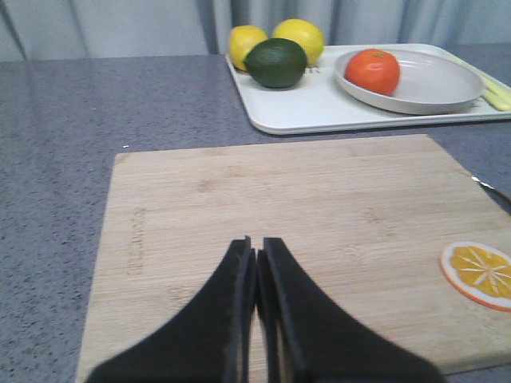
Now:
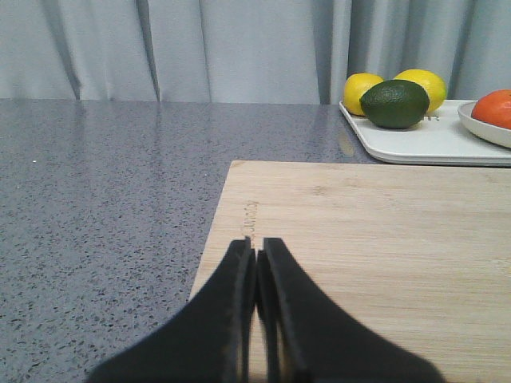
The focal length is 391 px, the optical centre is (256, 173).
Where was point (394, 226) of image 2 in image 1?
[269, 220]
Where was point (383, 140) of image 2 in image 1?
[267, 109]
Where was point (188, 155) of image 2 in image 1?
[69, 143]
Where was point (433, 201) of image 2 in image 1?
[304, 185]
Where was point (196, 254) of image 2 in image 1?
[88, 275]
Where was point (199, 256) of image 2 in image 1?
[91, 279]
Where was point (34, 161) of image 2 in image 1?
out of view
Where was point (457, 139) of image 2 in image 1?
[333, 98]
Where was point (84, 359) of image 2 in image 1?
out of view
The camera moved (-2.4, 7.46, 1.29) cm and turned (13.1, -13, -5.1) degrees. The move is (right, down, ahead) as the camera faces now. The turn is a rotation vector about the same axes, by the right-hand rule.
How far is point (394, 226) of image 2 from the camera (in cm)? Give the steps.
Same point in image 1: (269, 220)
Lens distortion: small
Without the rotation = (269, 220) rotated by (-13.1, 13, 5.1) degrees = (355, 324)
Parallax in y = 324 - 226 = 98 px
Pixels from centre = 324 - 173 = 151 px
Depth = (focal length · move down - pixels from centre · move ahead) / parallax = (391 · 7.46 - 151 · 1.29) / 98 = (2916.86 - 194.79) / 98 = 2722.07 / 98 = 27.8 cm
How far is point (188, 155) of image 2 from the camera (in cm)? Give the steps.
Same point in image 1: (69, 143)
Lens distortion: small
Without the rotation = (69, 143) rotated by (-13.1, 13, 5.1) degrees = (168, 220)
Parallax in y = 220 - 155 = 65 px
Pixels from centre = 220 - 173 = 47 px
Depth = (focal length · move down - pixels from centre · move ahead) / parallax = (391 · 7.46 - 47 · 1.29) / 65 = (2916.86 - 60.63) / 65 = 2856.23 / 65 = 43.9 cm
